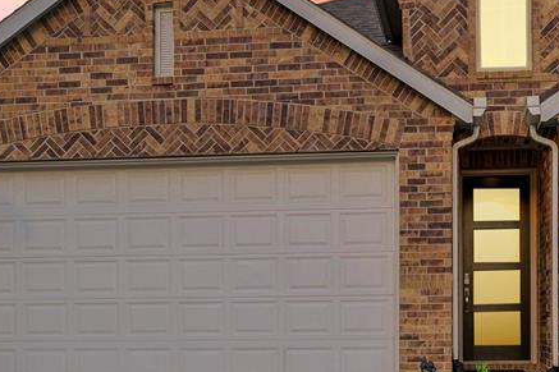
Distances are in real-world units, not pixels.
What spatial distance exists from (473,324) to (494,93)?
320cm

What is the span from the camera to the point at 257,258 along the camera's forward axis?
925cm

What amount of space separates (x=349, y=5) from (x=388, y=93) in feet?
17.1

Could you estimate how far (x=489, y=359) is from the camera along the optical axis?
10.5 m

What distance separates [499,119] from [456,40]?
1.41 meters

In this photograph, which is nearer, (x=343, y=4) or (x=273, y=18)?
(x=273, y=18)

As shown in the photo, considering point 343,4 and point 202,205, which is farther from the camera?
point 343,4

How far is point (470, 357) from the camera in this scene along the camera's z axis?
34.7 ft

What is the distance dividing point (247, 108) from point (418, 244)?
2.57 metres

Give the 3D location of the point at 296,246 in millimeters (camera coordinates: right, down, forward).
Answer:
(211, 700, 9157)

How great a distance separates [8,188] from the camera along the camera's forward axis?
10.1 metres

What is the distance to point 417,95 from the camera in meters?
8.87

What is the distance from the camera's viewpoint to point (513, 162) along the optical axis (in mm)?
10433

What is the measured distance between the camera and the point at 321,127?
907 cm

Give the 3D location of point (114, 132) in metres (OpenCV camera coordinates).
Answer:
(-1.92, -0.64, 9.69)

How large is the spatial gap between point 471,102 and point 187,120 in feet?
11.0

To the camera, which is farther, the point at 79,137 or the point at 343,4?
the point at 343,4

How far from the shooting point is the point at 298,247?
30.0 feet

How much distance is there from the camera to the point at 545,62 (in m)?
9.99

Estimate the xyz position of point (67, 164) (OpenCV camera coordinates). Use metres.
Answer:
(-2.51, -0.26, 9.91)

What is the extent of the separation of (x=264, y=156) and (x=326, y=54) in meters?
1.40
